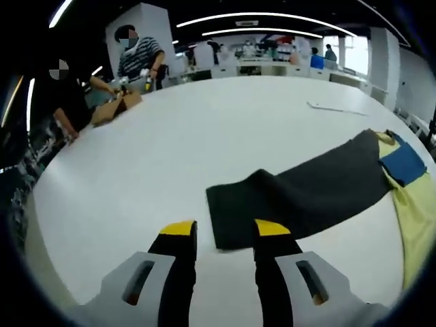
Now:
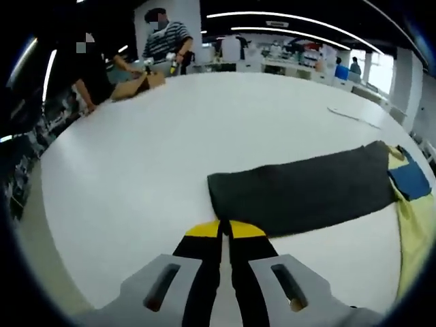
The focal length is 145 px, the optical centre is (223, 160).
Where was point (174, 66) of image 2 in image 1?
[149, 82]
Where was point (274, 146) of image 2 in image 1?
[259, 156]
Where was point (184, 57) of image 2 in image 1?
[158, 71]
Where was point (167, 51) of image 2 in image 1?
[140, 68]
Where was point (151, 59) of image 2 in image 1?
[126, 78]
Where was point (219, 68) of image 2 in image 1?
[195, 77]
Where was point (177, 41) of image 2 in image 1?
[149, 57]
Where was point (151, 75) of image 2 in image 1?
[127, 95]
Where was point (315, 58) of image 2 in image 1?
[289, 51]
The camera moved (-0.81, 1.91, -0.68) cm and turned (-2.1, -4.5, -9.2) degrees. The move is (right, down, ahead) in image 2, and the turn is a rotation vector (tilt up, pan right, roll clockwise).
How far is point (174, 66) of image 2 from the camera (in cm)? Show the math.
In image 1: (149, 82)
Lens distortion: too large to triangulate
Estimated depth: about 91.1 cm
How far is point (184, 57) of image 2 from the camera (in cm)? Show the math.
In image 1: (158, 71)
Lens distortion: too large to triangulate
Estimated depth: about 104.2 cm
